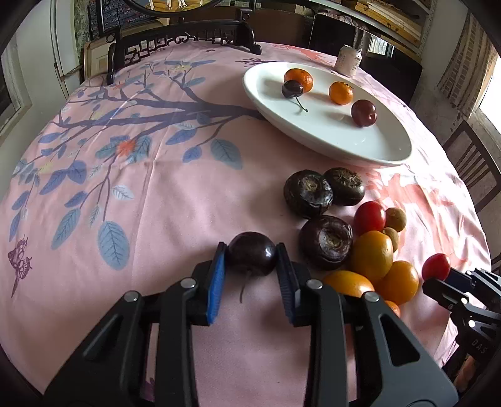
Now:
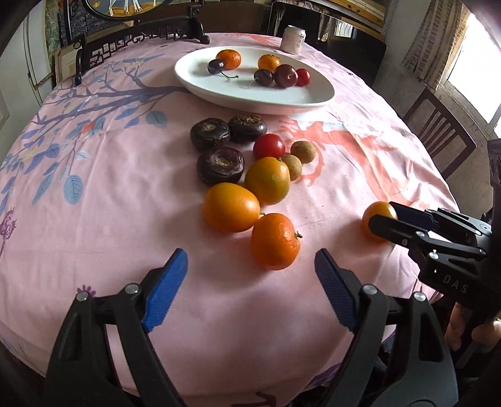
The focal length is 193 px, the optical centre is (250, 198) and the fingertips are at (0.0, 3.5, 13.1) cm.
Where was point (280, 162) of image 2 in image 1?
[386, 237]
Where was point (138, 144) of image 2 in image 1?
[208, 191]
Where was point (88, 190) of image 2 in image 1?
[139, 253]
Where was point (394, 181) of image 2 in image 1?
[450, 240]
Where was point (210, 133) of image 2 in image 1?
[315, 197]
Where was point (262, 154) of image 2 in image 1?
[367, 226]
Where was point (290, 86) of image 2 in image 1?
[367, 125]
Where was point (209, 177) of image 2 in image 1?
[316, 261]
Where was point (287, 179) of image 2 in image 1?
[391, 256]
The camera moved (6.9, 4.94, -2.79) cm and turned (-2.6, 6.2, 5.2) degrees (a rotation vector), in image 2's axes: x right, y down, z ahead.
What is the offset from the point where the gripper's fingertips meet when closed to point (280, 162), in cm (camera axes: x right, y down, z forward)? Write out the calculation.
In image 1: (386, 237)
Lens distortion: too large to triangulate
Depth by eye ≈ 14.8 cm
Right of the camera = (x - centre x) * depth / focal length = (280 - 250) * 14.8 / 193 = 2.3 cm
Down from the camera = (y - centre y) * depth / focal length = (162 - 198) * 14.8 / 193 = -2.8 cm
From the fingertips = (right, down, depth) - fingertips = (2.3, -2.8, 14.8) - (0.0, 3.5, 13.1) = (2.3, -6.3, 1.7) cm
Would closing now pinch that exact spot? no
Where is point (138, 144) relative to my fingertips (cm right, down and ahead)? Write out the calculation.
In image 1: (208, 191)
Lens distortion: too large to triangulate
Depth by eye ≈ 17.6 cm
Right of the camera ≈ -12.0 cm
Down from the camera ≈ -5.8 cm
From the fingertips = (right, down, depth) - fingertips = (-12.0, -5.8, 17.6) - (0.0, 3.5, 13.1) = (-12.0, -9.3, 4.5) cm
Would closing now pinch that exact spot? no
